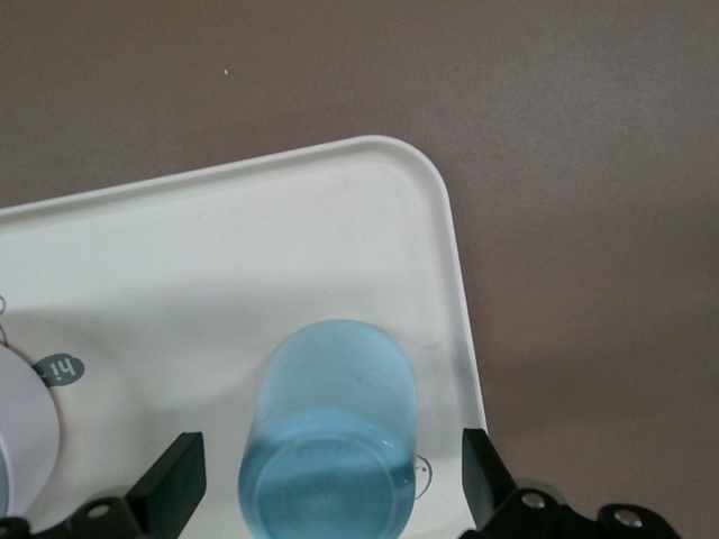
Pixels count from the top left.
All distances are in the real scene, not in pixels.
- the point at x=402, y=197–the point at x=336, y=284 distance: 0.052 meters
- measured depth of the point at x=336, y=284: 0.208 meters
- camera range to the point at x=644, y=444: 0.224 meters
